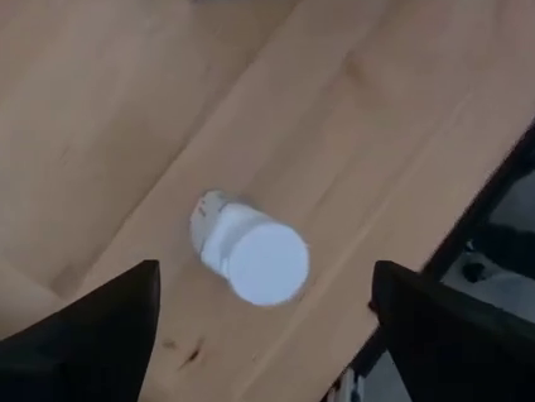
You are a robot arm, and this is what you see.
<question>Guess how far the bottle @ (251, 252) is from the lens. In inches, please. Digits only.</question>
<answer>7.2</answer>
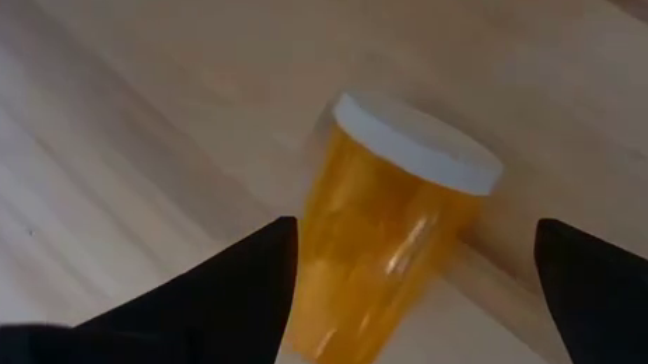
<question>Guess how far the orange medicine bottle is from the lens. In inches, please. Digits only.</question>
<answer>4.8</answer>
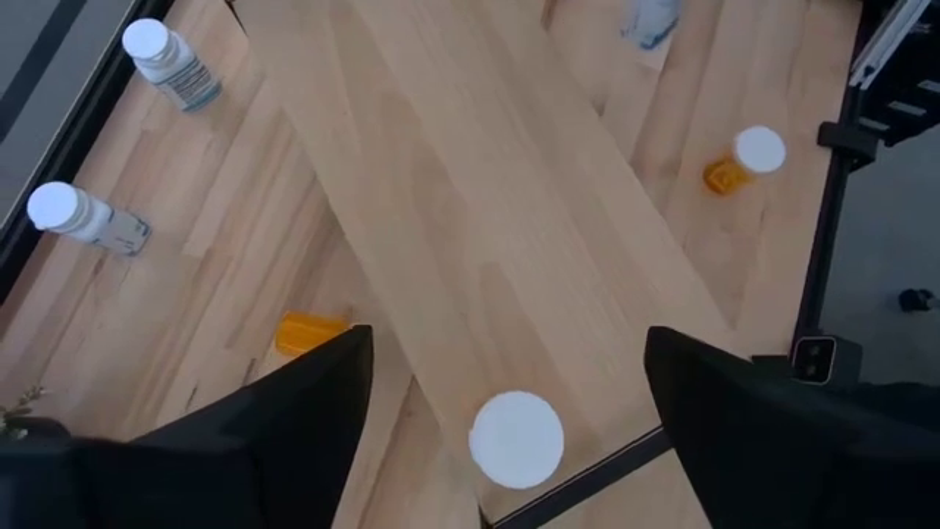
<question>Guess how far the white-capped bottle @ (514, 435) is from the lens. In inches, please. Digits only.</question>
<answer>9.0</answer>
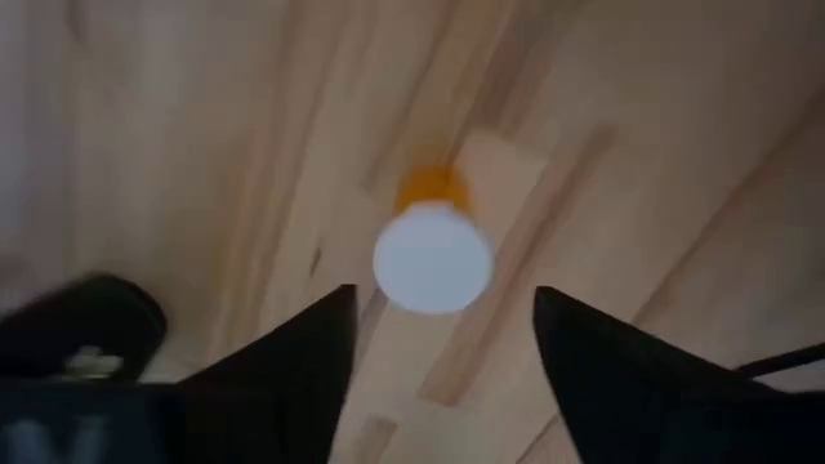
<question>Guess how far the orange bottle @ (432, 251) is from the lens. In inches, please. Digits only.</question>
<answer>5.8</answer>
